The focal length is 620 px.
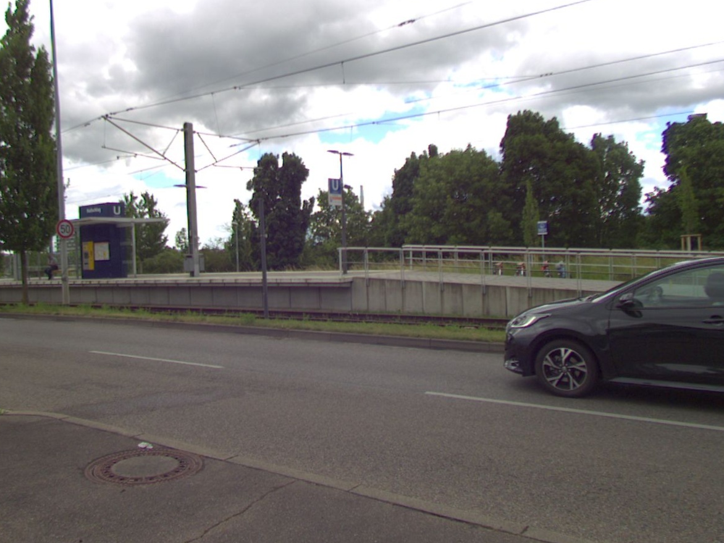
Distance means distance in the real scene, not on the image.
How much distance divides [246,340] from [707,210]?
3378 cm

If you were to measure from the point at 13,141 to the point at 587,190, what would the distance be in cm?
3277

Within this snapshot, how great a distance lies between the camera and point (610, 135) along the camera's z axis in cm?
4532

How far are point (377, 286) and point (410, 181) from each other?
28.8 metres

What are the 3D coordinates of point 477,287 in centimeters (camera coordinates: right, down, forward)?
(309, 41, 1739)

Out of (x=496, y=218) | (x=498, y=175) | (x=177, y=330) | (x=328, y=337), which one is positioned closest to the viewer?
(x=328, y=337)

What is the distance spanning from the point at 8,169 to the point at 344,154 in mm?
11153

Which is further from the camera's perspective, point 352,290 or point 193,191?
point 193,191

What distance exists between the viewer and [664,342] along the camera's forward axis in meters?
6.73

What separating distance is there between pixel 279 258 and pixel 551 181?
72.9 feet

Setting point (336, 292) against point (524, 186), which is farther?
point (524, 186)

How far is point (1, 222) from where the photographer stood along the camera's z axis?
18493 mm

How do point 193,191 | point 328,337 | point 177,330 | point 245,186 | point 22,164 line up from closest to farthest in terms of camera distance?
1. point 328,337
2. point 177,330
3. point 22,164
4. point 193,191
5. point 245,186

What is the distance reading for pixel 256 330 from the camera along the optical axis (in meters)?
12.5

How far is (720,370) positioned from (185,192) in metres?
22.3

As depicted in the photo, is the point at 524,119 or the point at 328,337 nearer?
the point at 328,337

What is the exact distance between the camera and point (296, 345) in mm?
10948

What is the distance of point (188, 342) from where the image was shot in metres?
11.4

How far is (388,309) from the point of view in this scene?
18.7m

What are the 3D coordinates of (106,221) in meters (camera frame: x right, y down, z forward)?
(-11.48, -2.18, 26.41)

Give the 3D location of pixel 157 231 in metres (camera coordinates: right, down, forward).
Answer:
(-15.98, -3.01, 46.44)

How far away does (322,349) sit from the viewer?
408 inches

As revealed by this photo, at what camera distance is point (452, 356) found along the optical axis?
31.9ft
